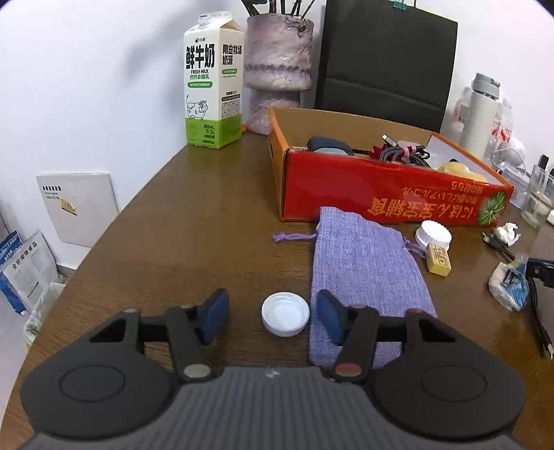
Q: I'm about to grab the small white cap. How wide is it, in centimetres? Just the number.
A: 3.0
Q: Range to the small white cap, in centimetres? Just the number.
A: 15.6
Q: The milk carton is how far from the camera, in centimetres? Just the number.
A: 33.8
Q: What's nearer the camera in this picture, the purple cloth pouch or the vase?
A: purple cloth pouch
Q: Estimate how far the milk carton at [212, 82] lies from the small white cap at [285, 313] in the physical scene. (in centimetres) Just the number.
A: 34.6
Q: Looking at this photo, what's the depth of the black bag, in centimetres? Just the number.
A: 37.0
